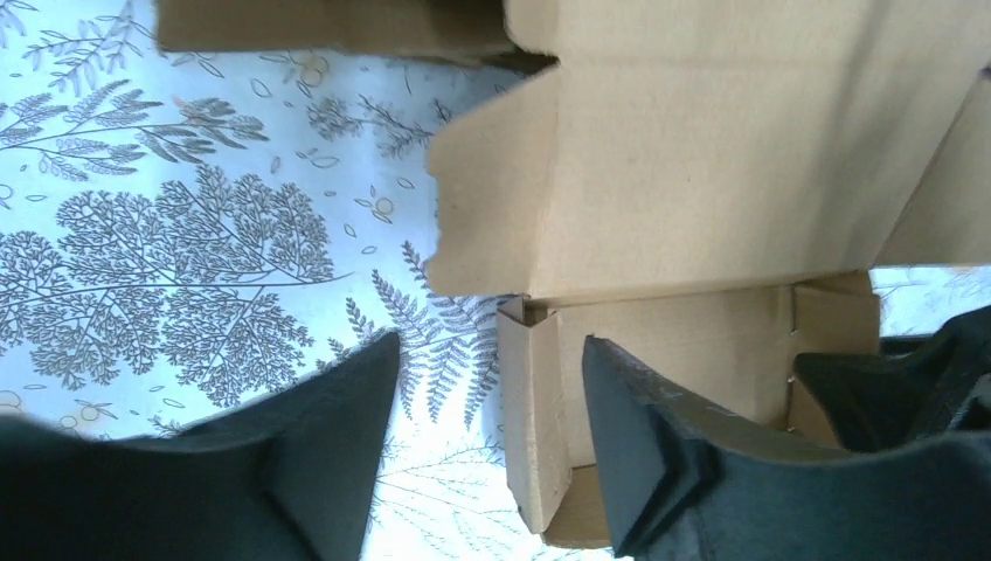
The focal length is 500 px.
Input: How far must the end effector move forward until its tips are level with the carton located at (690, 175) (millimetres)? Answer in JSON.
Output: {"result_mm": 71}
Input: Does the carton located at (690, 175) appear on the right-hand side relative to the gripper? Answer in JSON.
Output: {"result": true}
